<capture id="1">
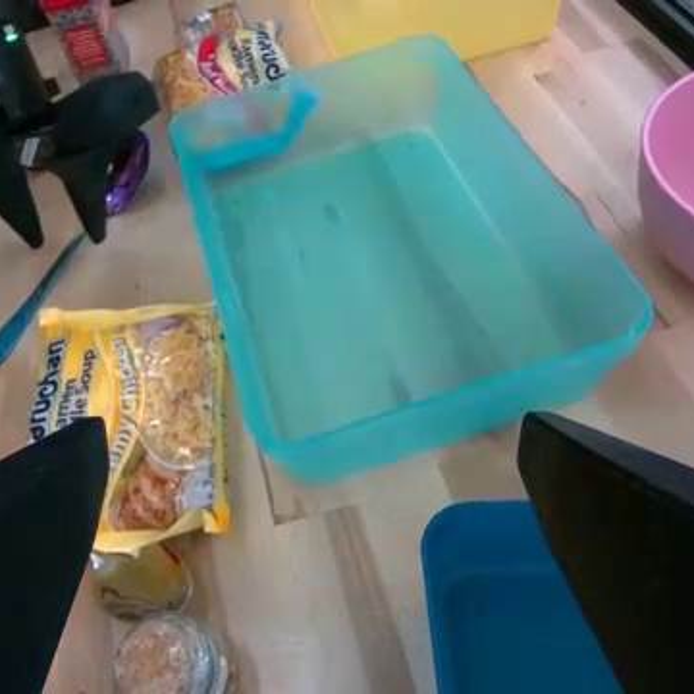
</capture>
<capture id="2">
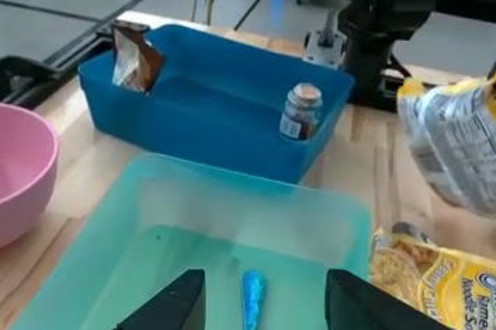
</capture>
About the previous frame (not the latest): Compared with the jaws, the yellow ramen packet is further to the left in the image.
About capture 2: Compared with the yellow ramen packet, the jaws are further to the left in the image.
